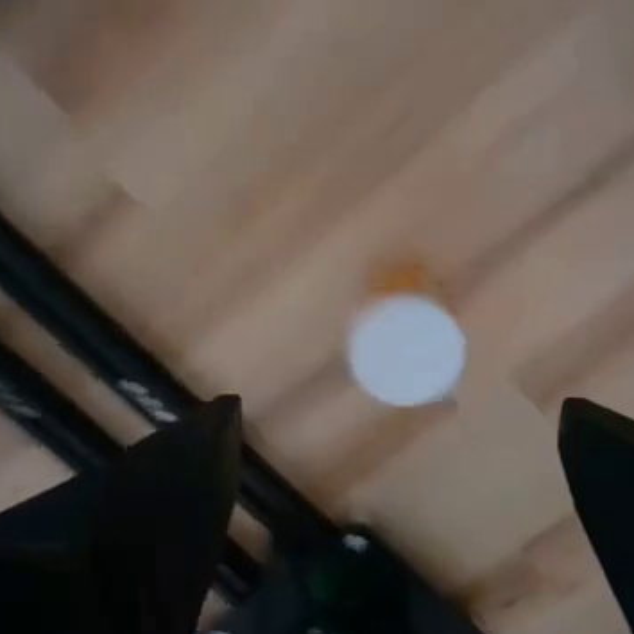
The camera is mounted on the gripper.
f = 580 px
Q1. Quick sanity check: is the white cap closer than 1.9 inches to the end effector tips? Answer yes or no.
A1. No.

